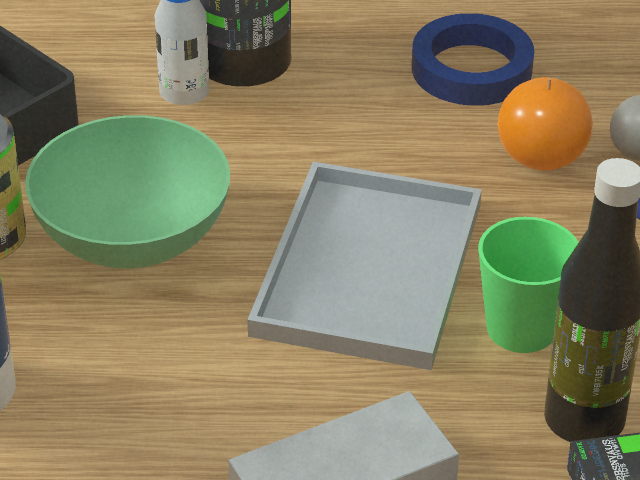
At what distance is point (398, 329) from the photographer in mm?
1436

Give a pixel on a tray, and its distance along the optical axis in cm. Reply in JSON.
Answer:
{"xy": [367, 265], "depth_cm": 149.1}

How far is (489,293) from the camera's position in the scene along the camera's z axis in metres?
1.393

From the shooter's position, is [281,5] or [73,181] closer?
[73,181]

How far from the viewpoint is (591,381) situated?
130.7cm

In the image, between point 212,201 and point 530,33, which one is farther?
point 530,33

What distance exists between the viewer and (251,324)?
1423 millimetres

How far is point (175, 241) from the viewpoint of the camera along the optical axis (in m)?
1.437

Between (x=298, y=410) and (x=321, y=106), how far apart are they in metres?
0.372

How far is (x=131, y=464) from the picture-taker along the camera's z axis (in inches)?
52.50

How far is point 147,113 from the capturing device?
164.5cm

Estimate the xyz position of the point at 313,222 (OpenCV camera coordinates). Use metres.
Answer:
(-0.005, -0.014, 1.531)

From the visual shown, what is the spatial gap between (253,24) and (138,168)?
0.178 metres

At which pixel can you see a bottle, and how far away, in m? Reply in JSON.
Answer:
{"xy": [598, 314], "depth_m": 1.265}

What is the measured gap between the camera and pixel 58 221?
150.6cm

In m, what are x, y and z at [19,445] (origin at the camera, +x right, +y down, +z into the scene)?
(-0.218, 0.149, 1.347)

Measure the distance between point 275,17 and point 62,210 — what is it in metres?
0.272

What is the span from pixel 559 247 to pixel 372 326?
0.156 metres

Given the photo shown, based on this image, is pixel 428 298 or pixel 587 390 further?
pixel 428 298
